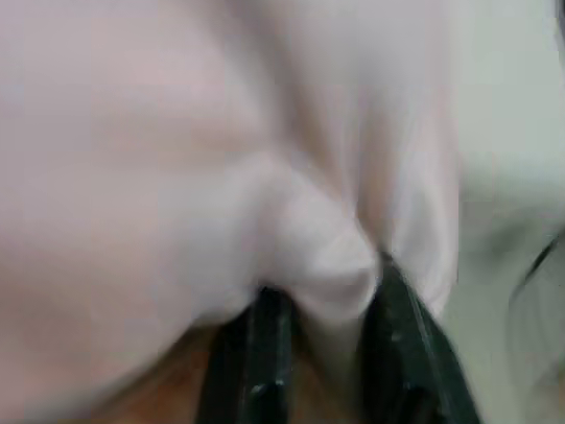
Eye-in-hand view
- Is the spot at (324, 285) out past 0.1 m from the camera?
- No
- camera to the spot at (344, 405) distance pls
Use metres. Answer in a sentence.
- The camera sees the spot at (344, 405) at a depth of 0.081 m.
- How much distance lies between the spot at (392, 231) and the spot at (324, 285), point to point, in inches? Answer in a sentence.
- In the real scene, the spot at (392, 231) and the spot at (324, 285) are separated by 0.9 in, point to point.
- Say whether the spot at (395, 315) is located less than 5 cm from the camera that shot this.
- No
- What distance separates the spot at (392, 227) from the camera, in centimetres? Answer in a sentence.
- The spot at (392, 227) appears at a camera distance of 8.7 cm.
